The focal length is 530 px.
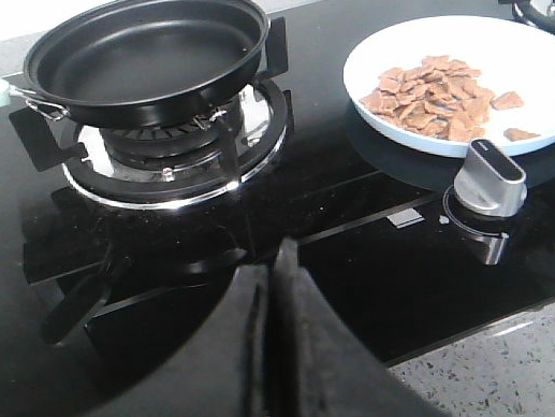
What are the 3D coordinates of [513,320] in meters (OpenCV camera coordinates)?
(0.123, 0.058, 0.280)

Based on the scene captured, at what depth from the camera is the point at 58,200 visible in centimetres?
38.2

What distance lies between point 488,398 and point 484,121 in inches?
8.18

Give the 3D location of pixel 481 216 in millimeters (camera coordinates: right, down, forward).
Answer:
(125, 5, 325)

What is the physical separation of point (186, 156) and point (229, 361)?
0.995 feet

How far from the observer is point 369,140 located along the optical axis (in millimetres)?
395

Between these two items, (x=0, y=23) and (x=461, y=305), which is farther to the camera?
(x=0, y=23)

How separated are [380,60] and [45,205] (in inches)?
11.43

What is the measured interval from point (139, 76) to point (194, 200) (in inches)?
3.96

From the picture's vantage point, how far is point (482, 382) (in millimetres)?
259

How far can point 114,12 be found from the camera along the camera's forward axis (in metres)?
0.410

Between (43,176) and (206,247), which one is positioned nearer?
(206,247)

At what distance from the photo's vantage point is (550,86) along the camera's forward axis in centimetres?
41.0

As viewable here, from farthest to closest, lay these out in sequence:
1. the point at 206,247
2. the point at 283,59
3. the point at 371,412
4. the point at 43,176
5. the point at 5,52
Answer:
1. the point at 5,52
2. the point at 283,59
3. the point at 43,176
4. the point at 206,247
5. the point at 371,412

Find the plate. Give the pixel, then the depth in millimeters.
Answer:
(545, 70), 423 millimeters

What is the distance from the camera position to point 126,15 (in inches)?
16.30

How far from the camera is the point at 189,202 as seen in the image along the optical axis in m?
0.356

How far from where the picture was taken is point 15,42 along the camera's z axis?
580 mm
